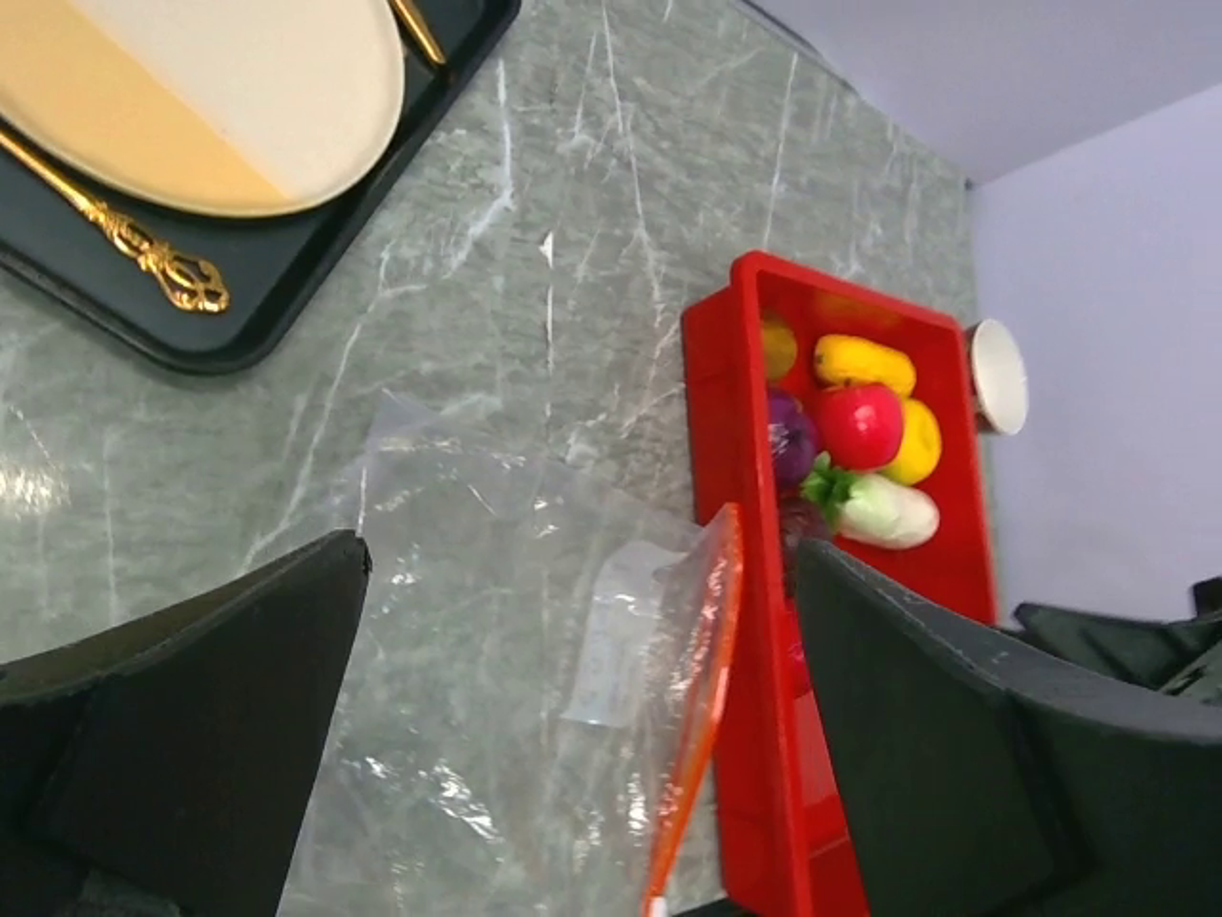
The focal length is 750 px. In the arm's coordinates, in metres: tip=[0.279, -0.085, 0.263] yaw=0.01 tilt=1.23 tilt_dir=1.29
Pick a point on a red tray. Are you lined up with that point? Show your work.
Red tray: pixel (787, 851)
Where the gripper would land if lowered straight down: (249, 602)
Gap right in the picture ~ 0.290 m
Gap up in the picture ~ -0.131 m
Picture right, in the arm's axes = (cos(yaw), sin(yaw)) = (cos(0.01), sin(0.01)) = (1.000, 0.010)
Picture up, in the arm's axes = (-sin(yaw), cos(yaw)) = (-0.010, 1.000)
Move = gap right * picture right + gap up * picture up = 0.290 * (1.000, 0.010) + (-0.131) * (-0.010, 1.000) = (0.291, -0.128) m
New position = tip + move = (0.279, -0.085) + (0.291, -0.128) = (0.570, -0.213) m
Length of the move = sqrt(0.291**2 + (-0.128)**2) = 0.318 m
Lined up (within 0.02 m)? 0.318 >= 0.02, so no
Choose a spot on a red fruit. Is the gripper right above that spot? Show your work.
Red fruit: pixel (860, 419)
Where the gripper would land if lowered straight down: (249, 602)
Gap right in the picture ~ 0.382 m
Gap up in the picture ~ 0.148 m
Picture right, in the arm's axes = (cos(yaw), sin(yaw)) = (cos(0.01), sin(0.01)) = (1.000, 0.010)
Picture up, in the arm's axes = (-sin(yaw), cos(yaw)) = (-0.010, 1.000)
Move = gap right * picture right + gap up * picture up = 0.382 * (1.000, 0.010) + 0.148 * (-0.010, 1.000) = (0.381, 0.152) m
New position = tip + move = (0.279, -0.085) + (0.381, 0.152) = (0.660, 0.067) m
Length of the move = sqrt(0.381**2 + 0.152**2) = 0.410 m
Lined up (within 0.02 m)? 0.410 >= 0.02, so no
